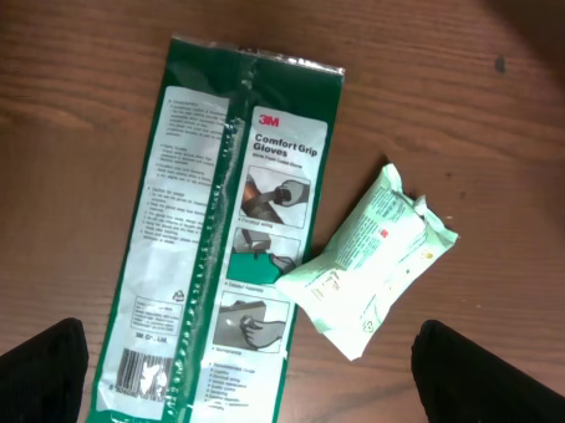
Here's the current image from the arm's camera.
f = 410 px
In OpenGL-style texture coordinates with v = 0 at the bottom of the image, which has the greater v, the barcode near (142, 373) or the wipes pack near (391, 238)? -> the wipes pack
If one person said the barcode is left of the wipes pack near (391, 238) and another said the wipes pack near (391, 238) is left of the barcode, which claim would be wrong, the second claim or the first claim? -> the second claim
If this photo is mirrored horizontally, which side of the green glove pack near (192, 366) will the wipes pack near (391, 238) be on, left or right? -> left
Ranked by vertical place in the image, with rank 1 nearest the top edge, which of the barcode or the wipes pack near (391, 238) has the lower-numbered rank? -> the wipes pack
